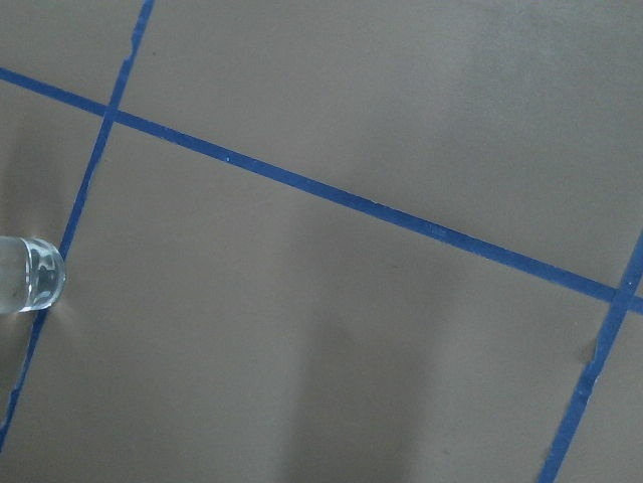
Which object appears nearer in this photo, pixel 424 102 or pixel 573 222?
pixel 573 222

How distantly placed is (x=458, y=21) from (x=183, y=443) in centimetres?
37.2

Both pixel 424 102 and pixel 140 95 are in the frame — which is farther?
pixel 140 95

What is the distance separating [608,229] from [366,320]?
168 millimetres

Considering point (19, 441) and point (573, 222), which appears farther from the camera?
point (19, 441)

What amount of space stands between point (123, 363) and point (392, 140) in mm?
275

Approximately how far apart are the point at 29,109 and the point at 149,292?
0.195m

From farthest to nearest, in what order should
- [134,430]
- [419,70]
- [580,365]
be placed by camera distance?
[134,430], [419,70], [580,365]

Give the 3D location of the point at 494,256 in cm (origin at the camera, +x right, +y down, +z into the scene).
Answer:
(11.6, 1.1, 31.3)

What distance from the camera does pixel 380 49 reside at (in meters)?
0.333

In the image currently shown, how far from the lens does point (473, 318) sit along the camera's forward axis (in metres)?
0.315

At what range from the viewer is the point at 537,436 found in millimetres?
305

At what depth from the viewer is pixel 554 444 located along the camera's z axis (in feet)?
0.992

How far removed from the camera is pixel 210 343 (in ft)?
1.176

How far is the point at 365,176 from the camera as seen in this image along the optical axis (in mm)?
334

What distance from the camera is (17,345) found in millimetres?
399

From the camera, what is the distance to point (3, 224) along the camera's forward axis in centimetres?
40.5

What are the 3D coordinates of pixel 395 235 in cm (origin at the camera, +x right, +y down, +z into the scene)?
(5.1, -0.3, 32.8)

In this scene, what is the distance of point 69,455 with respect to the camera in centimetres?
38.5

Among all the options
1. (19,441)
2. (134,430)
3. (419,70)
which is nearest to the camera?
(419,70)

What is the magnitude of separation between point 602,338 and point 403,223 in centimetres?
14.6

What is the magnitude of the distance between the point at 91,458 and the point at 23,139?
0.906 ft

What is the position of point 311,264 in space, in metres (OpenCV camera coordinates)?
(-0.008, 0.018, 0.341)
